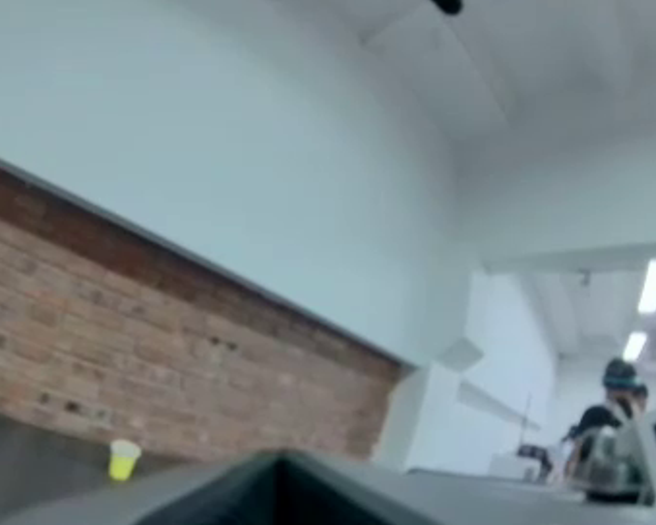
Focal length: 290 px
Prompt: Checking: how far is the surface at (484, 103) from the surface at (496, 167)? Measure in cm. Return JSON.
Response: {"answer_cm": 43.1}

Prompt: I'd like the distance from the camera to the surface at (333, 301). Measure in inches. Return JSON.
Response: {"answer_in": 44.1}

